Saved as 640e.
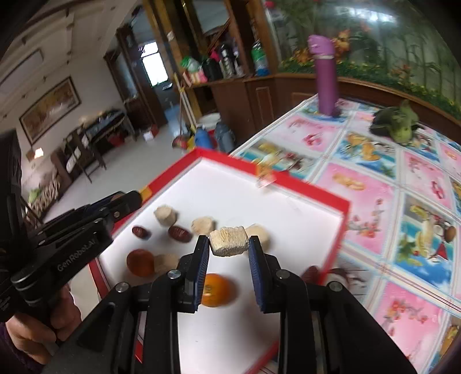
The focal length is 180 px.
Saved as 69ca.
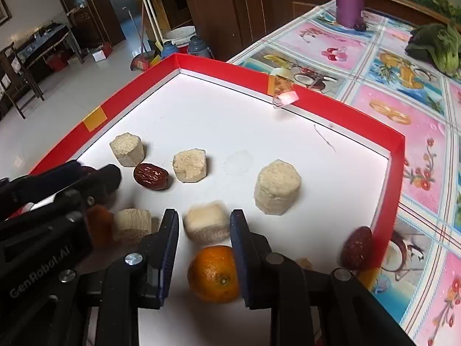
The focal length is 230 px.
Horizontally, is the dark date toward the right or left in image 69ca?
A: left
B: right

A

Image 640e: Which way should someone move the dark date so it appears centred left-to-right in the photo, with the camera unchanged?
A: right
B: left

B

